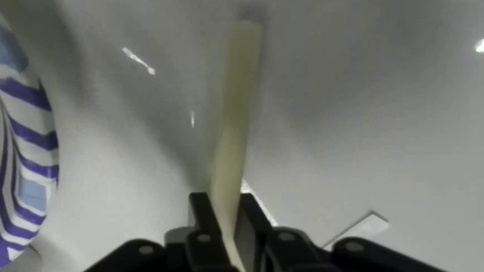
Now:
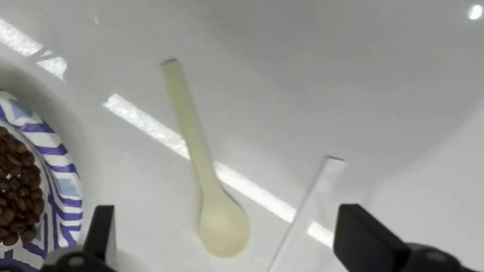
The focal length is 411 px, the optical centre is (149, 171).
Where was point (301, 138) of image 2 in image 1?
[354, 179]
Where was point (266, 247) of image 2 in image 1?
out of view
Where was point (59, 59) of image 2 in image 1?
out of view
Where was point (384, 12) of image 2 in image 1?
out of view
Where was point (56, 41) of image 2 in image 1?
out of view
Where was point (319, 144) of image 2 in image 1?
[371, 193]
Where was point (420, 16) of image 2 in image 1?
out of view
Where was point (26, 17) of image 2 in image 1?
out of view
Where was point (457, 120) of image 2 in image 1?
out of view
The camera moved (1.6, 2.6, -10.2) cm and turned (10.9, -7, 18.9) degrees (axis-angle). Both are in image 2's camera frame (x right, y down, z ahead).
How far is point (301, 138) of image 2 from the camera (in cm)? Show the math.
Same point in image 1: (354, 179)
Lens distortion: small
Without the rotation = (354, 179) rotated by (-10.9, 7, -18.9) degrees = (426, 179)
Parallax in x = 426 - 301 = 125 px
Pixels from centre = 426 - 149 = 277 px
Depth = (focal length * move right - pixels from centre * move ahead) / parallax = (411 * 1.6 - 277 * (-10.2)) / 125 = (657.6 - (-2825.4)) / 125 = 3483 / 125 = 27.9 cm
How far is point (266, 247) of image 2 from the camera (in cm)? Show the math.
Same point in image 1: out of view, so can't triangulate
Depth by eye ~ 31.6 cm
